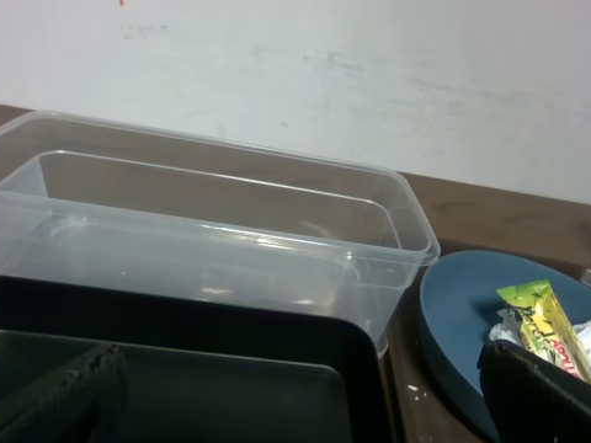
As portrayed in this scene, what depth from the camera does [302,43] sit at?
1.736ft

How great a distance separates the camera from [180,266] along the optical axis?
26.0 cm

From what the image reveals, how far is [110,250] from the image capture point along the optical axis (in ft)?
0.828

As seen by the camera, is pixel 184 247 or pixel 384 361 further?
pixel 384 361

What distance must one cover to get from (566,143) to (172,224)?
2.045 feet

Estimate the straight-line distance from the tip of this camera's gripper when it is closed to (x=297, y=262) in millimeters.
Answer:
162

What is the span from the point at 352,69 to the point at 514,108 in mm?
246

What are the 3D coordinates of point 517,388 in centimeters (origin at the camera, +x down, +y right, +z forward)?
(3.2, 4.3, 7.6)

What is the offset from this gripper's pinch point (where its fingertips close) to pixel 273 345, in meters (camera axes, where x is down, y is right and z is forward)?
(0.053, -0.015, 0.186)

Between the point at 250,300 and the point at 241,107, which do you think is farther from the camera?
the point at 241,107

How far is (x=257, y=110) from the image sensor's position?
57.4 centimetres

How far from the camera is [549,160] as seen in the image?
0.619 metres

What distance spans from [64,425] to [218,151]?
29.4 cm

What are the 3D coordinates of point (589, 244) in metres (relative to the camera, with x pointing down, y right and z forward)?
(0.031, 0.405, 0.541)

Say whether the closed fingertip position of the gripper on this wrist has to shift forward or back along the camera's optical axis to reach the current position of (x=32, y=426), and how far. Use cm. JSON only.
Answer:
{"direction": "back", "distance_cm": 3.1}

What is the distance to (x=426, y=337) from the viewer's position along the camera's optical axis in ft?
0.935

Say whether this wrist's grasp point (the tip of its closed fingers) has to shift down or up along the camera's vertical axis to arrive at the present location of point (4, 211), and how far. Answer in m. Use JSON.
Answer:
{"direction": "up", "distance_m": 0.040}

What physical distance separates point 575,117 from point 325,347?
0.554 metres

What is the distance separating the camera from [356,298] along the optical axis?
0.273 meters

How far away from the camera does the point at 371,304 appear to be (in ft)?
0.907

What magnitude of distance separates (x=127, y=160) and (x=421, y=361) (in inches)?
11.72

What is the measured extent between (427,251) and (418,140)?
380 mm

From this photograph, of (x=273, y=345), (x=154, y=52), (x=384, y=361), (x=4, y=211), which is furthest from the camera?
(x=154, y=52)

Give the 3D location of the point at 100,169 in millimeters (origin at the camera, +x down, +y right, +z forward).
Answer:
(-46, -172, 354)

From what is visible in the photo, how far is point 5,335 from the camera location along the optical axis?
26.2cm

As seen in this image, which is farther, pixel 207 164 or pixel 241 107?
pixel 241 107

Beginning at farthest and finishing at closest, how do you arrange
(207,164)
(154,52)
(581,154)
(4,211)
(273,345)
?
(581,154) > (154,52) > (207,164) > (273,345) > (4,211)
